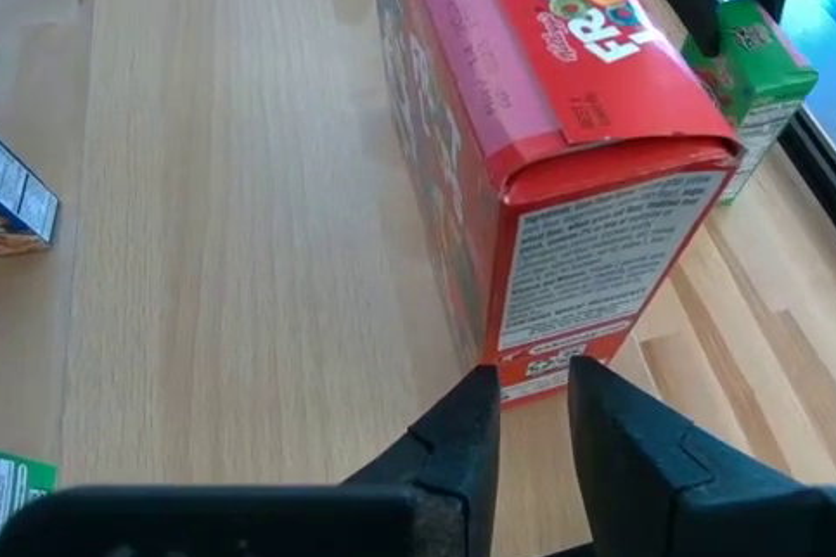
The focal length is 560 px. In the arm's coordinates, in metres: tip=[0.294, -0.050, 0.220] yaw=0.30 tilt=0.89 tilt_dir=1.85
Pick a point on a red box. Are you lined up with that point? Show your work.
Red box: pixel (559, 144)
Where the gripper would land if lowered vertically: (509, 473)
Gap right in the picture ~ 0.000 m
Gap up in the picture ~ 0.021 m
Picture right, in the arm's axes = (cos(yaw), sin(yaw)) = (cos(0.30), sin(0.30)) = (0.955, 0.296)
Picture up, in the arm's axes = (-sin(yaw), cos(yaw)) = (-0.296, 0.955)
Move = gap right * picture right + gap up * picture up = 0.000 * (0.955, 0.296) + 0.021 * (-0.296, 0.955) = (-0.006, 0.020) m
Goal = tip + move = (0.294, -0.050) + (-0.006, 0.020) = (0.288, -0.030) m
Length of the move = sqrt((-0.006)**2 + 0.020**2) = 0.021 m
Lined up (within 0.02 m)? 0.021 >= 0.02, so no
